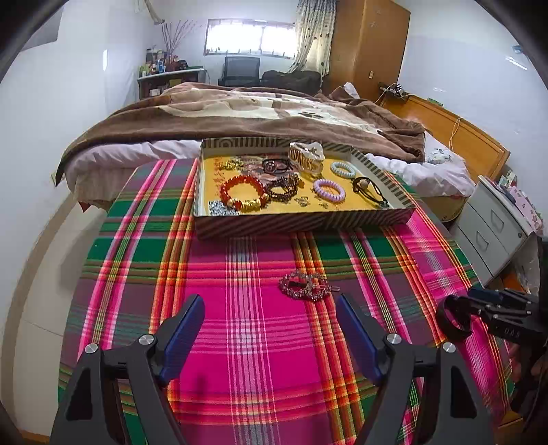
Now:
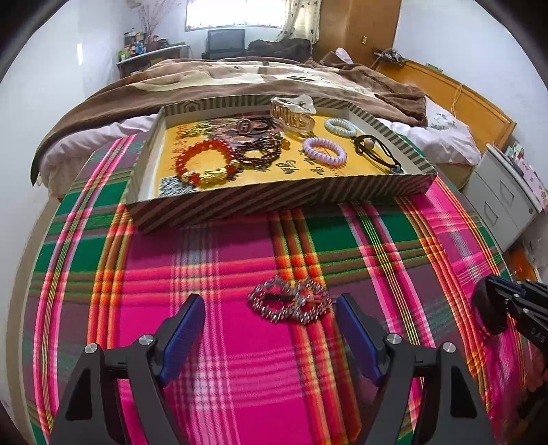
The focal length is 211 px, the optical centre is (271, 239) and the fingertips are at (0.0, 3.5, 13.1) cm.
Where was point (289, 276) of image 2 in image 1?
[304, 273]
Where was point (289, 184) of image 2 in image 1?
[304, 215]
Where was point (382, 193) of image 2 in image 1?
[370, 222]
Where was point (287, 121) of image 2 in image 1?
[302, 164]
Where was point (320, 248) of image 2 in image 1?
[323, 257]
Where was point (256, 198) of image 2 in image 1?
[281, 222]
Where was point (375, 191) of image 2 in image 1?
[364, 221]
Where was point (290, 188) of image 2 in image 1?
[305, 217]
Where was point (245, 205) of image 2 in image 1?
[274, 227]
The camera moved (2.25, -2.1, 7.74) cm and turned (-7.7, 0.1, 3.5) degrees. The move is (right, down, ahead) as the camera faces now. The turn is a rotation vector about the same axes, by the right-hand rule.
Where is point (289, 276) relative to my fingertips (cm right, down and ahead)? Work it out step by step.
Match in image 1: (304, 273)
Lens distortion: small
Without the rotation = (304, 273) rotated by (7.7, -0.1, -3.5) degrees = (304, 242)
Parallax in y = 242 - 276 = -34 px
Pixels from centre = 242 - 239 = 3 px
Depth = (focal length × move down - pixels from centre × move ahead) / parallax = (211 × (-2.1) - 3 × 7.74) / (-34) = (-443.1 - 23.22) / (-34) = -466.32 / (-34) = 13.7 cm
Right of the camera = (x - centre x) × depth / focal length = (289 - 271) × 13.7 / 211 = 1.2 cm
Down from the camera = (y - centre y) × depth / focal length = (276 - 239) × 13.7 / 211 = 2.4 cm
Offset = (right, down, depth) - fingertips = (1.2, 2.4, 13.7) - (0.0, 3.5, 13.1) = (1.2, -1.1, 0.6) cm
Would the fingertips close on that exact spot? maybe
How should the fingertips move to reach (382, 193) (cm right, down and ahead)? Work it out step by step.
Match in image 1: (370, 222)
Lens distortion: too large to triangulate
Depth by eye ≈ 18.8 cm
Right of the camera ≈ 11.1 cm
Down from the camera ≈ -4.7 cm
Offset = (right, down, depth) - fingertips = (11.1, -4.7, 18.8) - (0.0, 3.5, 13.1) = (11.1, -8.2, 5.7) cm
Would the fingertips close on that exact spot? no
